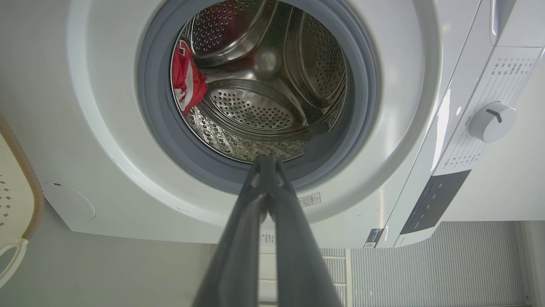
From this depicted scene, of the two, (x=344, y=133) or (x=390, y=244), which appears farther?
(x=390, y=244)

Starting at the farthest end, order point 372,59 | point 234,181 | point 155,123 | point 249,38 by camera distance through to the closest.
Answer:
1. point 249,38
2. point 234,181
3. point 155,123
4. point 372,59

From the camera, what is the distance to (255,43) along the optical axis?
60.8 centimetres

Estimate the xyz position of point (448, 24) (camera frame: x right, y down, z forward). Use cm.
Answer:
(20.2, -14.1, 22.8)

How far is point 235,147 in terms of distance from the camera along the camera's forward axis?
2.280 feet

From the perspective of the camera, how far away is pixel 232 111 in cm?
74.1

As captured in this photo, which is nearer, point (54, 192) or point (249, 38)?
point (54, 192)

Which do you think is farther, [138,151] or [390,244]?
[390,244]

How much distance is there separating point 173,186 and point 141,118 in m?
0.141

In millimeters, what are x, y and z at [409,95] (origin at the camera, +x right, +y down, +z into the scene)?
(191, -73, 285)

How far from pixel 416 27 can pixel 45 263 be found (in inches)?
31.85

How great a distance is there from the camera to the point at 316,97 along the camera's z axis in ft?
2.260

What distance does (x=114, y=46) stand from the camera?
0.273 metres

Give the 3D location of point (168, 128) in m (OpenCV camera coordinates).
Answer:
(-0.167, -0.031, 0.341)

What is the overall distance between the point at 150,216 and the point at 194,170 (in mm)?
155

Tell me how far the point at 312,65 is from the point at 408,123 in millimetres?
395

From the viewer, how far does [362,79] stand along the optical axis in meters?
0.278

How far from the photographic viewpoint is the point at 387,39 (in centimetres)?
25.4

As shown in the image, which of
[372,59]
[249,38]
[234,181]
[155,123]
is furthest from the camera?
[249,38]

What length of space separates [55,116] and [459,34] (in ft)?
1.846

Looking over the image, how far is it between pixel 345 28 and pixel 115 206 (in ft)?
1.649

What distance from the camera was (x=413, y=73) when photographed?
27.1 centimetres

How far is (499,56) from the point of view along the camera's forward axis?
0.806 feet
